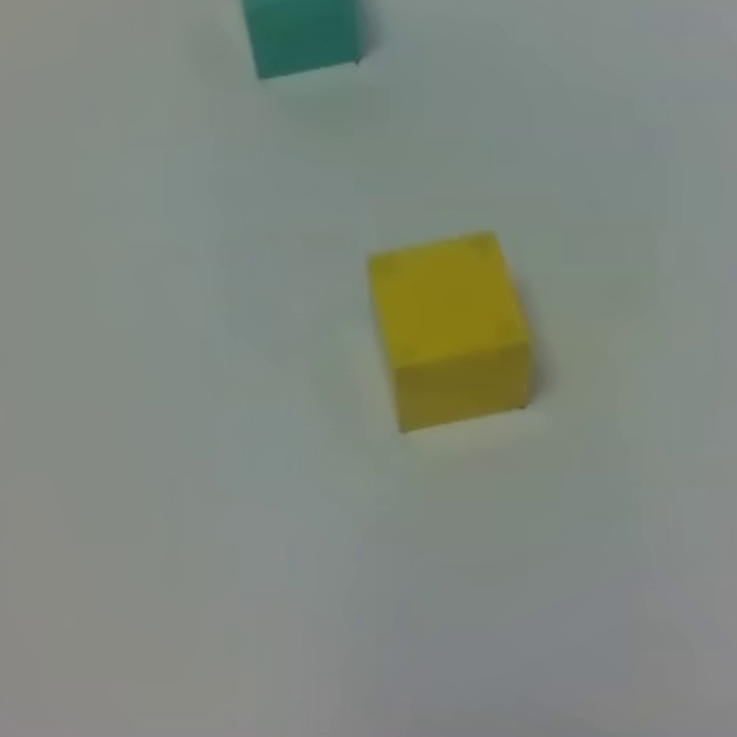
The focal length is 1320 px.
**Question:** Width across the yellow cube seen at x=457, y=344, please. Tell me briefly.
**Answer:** About 4.0 centimetres.

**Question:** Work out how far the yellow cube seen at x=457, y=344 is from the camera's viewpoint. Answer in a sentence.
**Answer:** The depth is 36.8 centimetres.

